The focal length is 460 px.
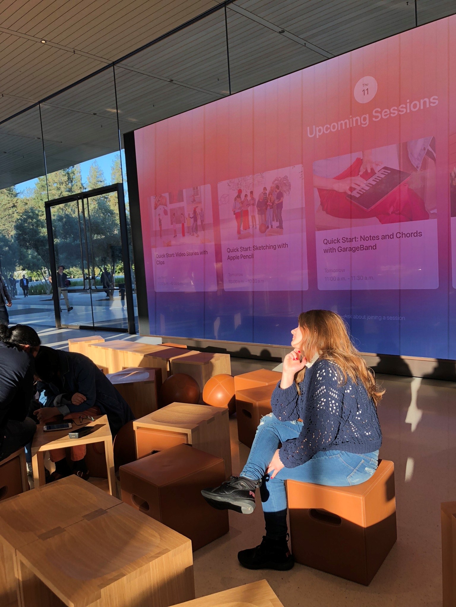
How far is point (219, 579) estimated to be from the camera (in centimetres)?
218

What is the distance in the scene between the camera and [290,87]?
6301 millimetres

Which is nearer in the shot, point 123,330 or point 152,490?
point 152,490

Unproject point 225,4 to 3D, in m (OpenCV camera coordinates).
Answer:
(-0.03, -4.20, 6.44)

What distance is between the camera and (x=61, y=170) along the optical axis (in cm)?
1116

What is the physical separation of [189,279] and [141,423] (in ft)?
16.3

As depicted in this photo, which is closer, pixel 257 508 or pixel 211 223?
pixel 257 508

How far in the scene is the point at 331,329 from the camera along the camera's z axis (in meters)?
2.24

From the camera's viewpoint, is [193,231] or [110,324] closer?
[193,231]

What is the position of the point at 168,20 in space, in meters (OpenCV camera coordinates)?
(-0.87, -4.18, 6.78)

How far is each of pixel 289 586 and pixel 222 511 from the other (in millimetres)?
565

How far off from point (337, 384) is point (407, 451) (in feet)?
6.11

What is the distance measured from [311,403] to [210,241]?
5.65 m

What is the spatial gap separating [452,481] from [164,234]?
6.27 metres

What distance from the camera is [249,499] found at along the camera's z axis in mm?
2193

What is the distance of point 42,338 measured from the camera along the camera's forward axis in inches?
406

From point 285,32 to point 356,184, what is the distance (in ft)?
10.4

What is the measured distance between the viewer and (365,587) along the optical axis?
2059 mm

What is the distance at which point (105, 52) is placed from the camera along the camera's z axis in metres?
7.70

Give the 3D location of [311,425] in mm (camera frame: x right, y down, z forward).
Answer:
(384, 560, 2104)

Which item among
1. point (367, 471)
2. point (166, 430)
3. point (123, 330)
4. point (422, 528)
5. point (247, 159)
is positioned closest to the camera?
point (367, 471)

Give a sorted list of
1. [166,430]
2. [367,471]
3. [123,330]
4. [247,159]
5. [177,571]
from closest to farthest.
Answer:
[177,571] < [367,471] < [166,430] < [247,159] < [123,330]

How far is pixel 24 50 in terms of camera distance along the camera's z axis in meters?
7.29
